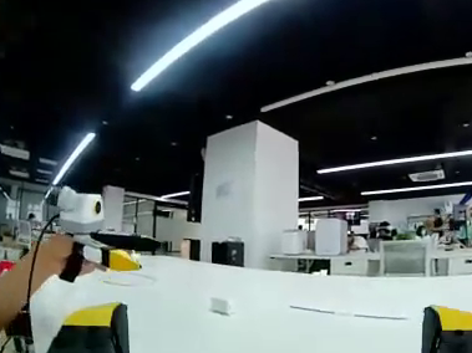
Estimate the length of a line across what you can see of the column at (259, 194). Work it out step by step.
Actual size ≈ 145.1 cm
Endpoints: (203, 192), (298, 196)
Apparent size = √((298 - 203)² + (196 - 192)²) = 95 px
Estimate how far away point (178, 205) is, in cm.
532.2
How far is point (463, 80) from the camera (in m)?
2.391
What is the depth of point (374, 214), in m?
5.716
